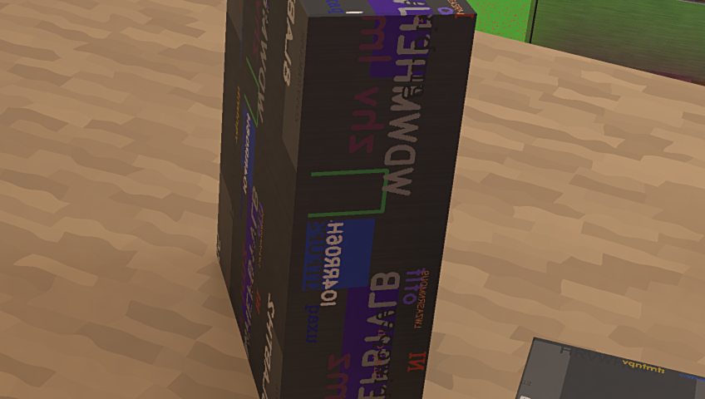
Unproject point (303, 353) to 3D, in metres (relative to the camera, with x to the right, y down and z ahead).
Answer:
(-0.020, 0.063, 0.551)

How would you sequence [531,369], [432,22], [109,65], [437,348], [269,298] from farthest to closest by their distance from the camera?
[109,65] > [437,348] > [269,298] > [531,369] > [432,22]

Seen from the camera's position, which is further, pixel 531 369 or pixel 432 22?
pixel 531 369

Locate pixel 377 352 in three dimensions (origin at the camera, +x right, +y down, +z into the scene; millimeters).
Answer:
(10, 63, 560)

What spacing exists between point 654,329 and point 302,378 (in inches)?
8.37

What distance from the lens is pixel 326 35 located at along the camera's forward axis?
479 mm

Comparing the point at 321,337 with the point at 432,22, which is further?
the point at 321,337

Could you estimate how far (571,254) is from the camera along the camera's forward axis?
28.92 inches

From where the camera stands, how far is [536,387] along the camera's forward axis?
0.513 m

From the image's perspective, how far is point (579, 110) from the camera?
0.891m

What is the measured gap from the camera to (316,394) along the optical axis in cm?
56.4

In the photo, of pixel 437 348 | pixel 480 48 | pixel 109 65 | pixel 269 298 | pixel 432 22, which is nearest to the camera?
pixel 432 22

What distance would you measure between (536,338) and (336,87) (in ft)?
0.442

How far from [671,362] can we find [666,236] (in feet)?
0.395

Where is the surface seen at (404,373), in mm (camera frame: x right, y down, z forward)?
(22, 74, 570)

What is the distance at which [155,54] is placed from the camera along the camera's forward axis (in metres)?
0.909

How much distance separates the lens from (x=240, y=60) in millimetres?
605

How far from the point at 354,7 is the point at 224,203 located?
0.209 metres

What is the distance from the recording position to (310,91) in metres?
0.489

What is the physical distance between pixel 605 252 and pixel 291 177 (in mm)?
280

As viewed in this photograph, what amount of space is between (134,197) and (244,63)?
0.176m

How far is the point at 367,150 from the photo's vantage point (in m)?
0.508

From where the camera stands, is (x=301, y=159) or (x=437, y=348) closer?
(x=301, y=159)
